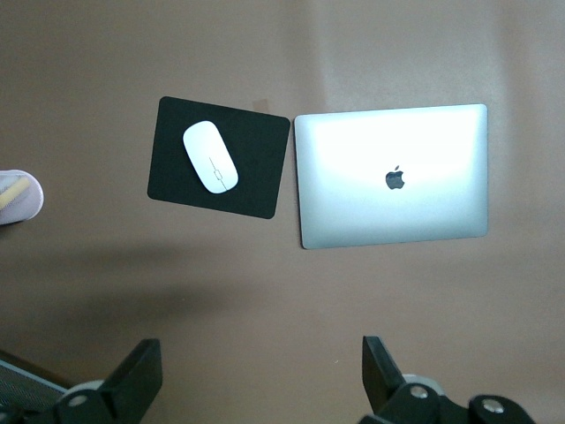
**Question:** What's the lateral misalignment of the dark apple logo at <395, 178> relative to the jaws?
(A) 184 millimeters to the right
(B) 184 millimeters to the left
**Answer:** (A) 184 millimeters to the right

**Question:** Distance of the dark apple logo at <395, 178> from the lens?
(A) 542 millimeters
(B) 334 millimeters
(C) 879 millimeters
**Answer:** (A) 542 millimeters

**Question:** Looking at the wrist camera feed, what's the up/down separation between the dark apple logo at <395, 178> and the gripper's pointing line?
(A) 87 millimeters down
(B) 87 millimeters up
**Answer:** (B) 87 millimeters up

